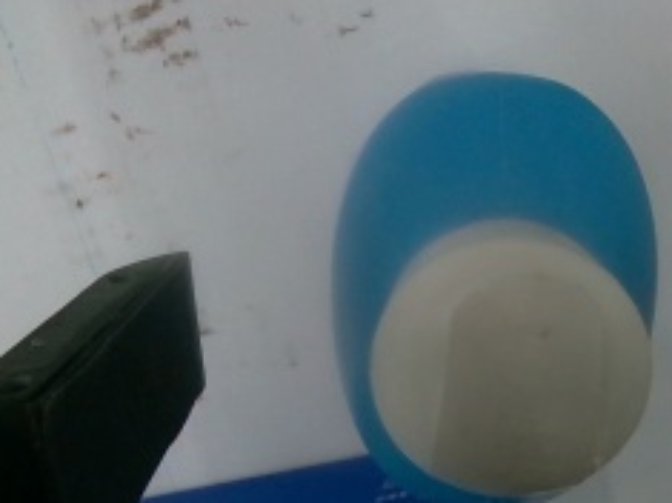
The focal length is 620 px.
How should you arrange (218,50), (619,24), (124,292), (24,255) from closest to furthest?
(124,292) < (619,24) < (218,50) < (24,255)

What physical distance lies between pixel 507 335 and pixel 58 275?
26.5cm

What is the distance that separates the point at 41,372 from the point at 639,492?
0.909 ft

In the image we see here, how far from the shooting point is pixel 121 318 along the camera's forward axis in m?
0.080

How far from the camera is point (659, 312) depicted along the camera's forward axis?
0.246m

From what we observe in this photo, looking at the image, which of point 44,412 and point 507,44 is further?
point 507,44

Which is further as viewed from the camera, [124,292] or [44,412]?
[124,292]

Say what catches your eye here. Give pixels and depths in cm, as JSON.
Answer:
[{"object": "bottle", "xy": [498, 224], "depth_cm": 7.2}, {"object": "white cap", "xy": [510, 358], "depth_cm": 6.2}]

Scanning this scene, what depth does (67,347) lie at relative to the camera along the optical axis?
7.3 cm

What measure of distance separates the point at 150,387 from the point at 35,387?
22 millimetres

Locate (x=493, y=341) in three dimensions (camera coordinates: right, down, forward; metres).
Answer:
(0.016, 0.009, 0.062)

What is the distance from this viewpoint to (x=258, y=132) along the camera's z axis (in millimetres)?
256

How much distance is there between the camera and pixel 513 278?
0.062 m

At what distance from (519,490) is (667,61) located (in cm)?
20.9

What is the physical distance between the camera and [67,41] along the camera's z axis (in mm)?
261

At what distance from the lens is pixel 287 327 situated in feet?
0.903

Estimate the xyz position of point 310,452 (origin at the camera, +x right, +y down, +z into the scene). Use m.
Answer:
(-0.011, 0.093, 0.289)

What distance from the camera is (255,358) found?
11.08 inches
